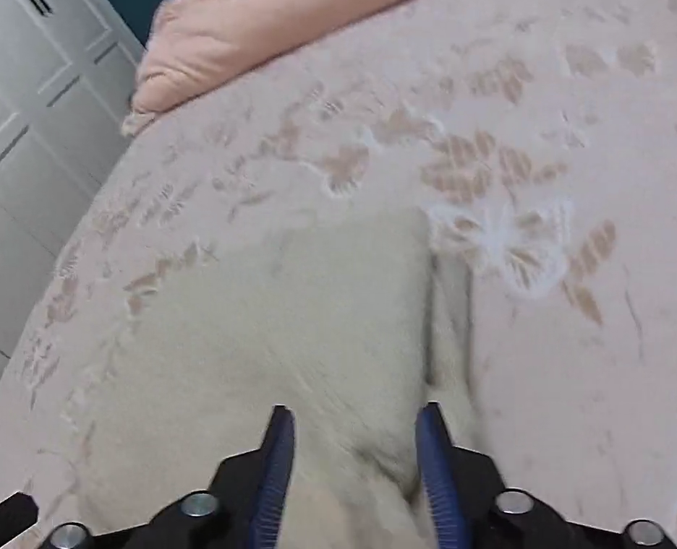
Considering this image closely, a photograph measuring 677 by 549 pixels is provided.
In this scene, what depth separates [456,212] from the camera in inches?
13.35

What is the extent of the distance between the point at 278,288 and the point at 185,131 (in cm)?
68.8

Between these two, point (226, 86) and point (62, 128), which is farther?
point (62, 128)

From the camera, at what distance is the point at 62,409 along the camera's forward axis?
0.420 metres

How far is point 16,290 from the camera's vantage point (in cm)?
114.5

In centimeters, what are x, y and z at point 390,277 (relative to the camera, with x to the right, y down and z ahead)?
(2.7, 0.2, 23.3)

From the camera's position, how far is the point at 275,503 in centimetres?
8.7

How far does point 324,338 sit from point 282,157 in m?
0.371

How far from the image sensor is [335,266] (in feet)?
0.848

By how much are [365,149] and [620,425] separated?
0.366 metres

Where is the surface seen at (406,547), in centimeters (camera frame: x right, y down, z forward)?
(2.4, 9.7, 13.7)

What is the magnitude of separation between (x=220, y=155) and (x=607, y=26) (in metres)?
0.578

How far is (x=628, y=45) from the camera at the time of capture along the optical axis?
39.3 cm

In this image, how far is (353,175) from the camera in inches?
17.36

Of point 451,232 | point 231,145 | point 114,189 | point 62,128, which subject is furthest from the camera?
point 62,128

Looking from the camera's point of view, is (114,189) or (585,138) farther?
(114,189)

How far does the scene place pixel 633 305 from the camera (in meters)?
0.222

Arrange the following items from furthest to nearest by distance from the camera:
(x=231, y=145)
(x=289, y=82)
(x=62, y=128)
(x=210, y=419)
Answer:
1. (x=62, y=128)
2. (x=289, y=82)
3. (x=231, y=145)
4. (x=210, y=419)

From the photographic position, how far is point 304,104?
631mm

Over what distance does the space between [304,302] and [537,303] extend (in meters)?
0.141

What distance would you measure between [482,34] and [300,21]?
448mm

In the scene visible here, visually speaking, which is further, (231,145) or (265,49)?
(265,49)

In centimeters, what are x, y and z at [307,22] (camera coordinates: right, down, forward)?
(-7.0, -53.5, 83.9)
